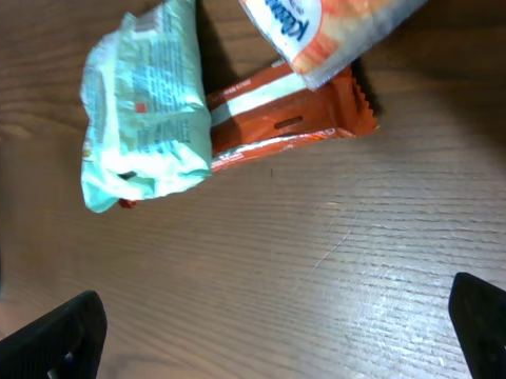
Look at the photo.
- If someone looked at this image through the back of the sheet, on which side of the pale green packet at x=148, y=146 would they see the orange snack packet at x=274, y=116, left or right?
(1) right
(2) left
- 2
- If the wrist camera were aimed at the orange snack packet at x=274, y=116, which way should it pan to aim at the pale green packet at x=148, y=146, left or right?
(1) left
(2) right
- 1
